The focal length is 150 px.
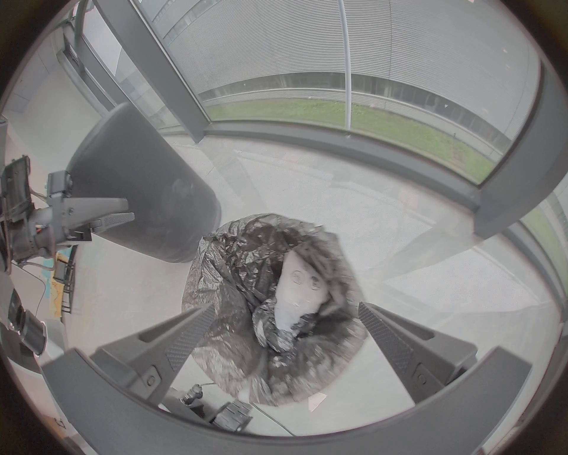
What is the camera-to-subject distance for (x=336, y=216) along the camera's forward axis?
0.42 metres

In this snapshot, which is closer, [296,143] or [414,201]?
[414,201]

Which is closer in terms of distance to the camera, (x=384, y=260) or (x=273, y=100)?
(x=384, y=260)

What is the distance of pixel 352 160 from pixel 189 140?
1119 millimetres

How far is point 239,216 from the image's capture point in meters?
0.51

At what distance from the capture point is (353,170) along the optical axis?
0.46 metres

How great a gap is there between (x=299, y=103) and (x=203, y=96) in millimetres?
608

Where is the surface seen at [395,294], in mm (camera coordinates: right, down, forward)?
(275, 160, 305)

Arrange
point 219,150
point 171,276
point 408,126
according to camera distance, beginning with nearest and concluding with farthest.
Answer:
point 408,126 → point 171,276 → point 219,150

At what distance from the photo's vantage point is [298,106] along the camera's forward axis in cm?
49.0

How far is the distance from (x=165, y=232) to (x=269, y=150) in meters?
0.50

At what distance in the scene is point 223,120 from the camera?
30.41 inches

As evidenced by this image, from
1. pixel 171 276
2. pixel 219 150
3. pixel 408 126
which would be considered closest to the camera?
pixel 408 126

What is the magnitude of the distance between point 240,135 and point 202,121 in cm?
38.6

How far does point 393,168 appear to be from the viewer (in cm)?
40.7

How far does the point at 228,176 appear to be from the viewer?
609mm

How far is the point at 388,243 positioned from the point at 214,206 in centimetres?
53.2

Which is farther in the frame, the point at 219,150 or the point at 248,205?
the point at 219,150

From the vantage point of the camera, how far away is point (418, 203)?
36.4 centimetres

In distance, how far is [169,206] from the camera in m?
0.31

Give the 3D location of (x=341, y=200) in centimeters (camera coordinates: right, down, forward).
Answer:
(17.2, -8.1, 43.4)

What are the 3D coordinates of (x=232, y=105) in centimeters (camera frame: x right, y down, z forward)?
(-26.3, -63.0, 63.8)

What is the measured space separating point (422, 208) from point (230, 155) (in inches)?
31.19
